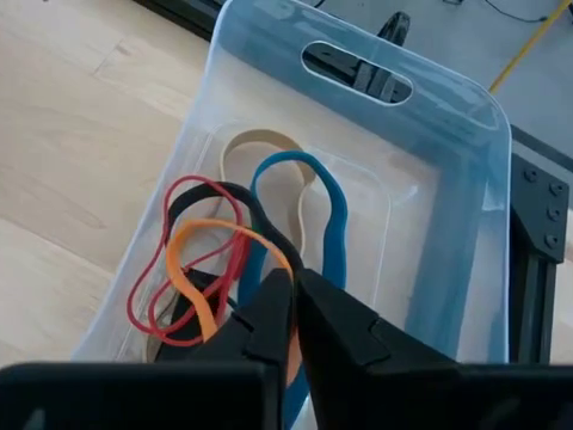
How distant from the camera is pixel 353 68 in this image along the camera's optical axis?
24.4cm

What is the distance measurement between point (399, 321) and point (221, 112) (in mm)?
158

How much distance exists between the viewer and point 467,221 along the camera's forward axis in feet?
0.801

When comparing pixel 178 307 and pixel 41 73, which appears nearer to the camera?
pixel 178 307

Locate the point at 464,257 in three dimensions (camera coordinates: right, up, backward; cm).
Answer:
(10.3, -2.5, -23.4)

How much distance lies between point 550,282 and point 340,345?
8.95 inches

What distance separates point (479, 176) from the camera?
0.254 meters

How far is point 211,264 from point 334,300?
0.118 m

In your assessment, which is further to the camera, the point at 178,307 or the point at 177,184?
the point at 177,184

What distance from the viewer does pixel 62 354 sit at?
16.0 cm

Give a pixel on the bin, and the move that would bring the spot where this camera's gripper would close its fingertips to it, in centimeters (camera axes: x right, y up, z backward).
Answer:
[467,179], offset (11.4, 4.2, -14.7)

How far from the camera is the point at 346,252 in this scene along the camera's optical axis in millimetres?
224

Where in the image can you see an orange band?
(192, 269)

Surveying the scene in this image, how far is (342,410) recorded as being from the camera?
71mm

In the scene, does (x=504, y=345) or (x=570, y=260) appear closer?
(x=504, y=345)

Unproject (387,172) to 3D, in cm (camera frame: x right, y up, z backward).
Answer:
(6.4, 2.7, -25.4)

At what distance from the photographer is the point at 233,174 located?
8.55 inches

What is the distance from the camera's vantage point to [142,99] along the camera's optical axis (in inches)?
8.51

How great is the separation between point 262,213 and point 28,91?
14.3 cm
